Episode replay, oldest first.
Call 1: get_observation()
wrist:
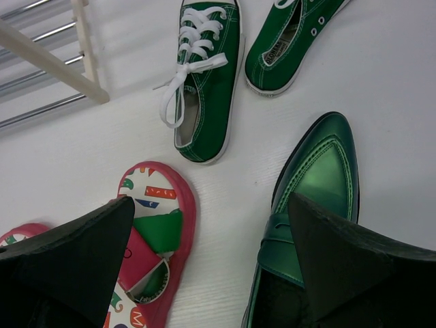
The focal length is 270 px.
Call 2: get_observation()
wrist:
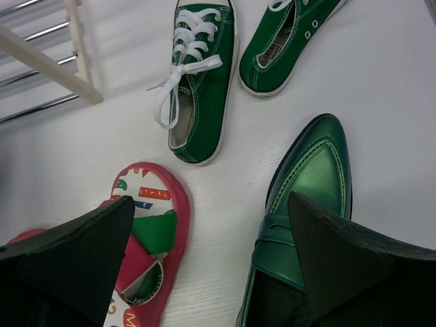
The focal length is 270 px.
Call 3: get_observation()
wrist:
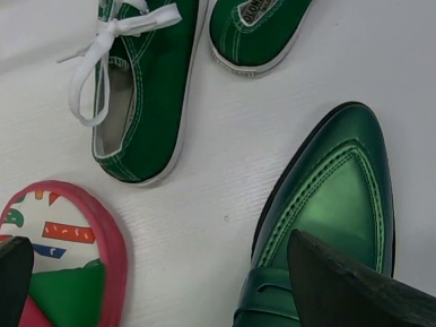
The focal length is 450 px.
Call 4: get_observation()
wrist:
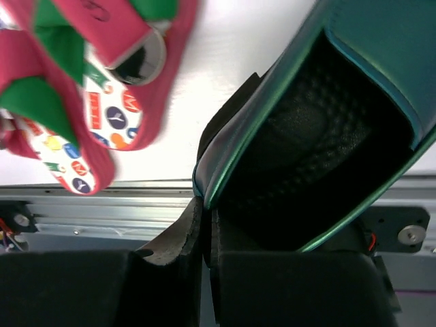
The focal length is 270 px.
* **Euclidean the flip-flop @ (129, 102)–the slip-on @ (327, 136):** 19.6 centimeters
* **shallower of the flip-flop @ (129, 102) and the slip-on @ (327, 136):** the slip-on
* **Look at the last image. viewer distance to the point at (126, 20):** 20.0 centimeters
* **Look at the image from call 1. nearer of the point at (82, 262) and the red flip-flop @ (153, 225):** the point at (82, 262)
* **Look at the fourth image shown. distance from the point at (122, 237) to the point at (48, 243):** 17.8 centimeters
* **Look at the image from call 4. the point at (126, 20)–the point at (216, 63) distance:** 9.9 centimeters
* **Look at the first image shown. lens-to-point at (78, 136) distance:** 40.0 centimeters
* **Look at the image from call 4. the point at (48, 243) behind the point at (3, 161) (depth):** 9.7 centimeters
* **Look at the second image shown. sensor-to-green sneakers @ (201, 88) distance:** 32.1 centimeters
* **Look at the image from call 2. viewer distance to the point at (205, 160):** 33.5 centimeters
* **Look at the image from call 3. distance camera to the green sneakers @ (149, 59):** 32.5 centimeters
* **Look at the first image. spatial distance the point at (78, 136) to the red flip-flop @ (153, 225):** 20.0 centimeters
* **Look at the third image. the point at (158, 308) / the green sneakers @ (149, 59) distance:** 18.9 centimeters
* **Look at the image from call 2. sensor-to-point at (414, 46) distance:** 34.3 centimeters
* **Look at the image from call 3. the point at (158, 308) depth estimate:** 34.0 centimeters
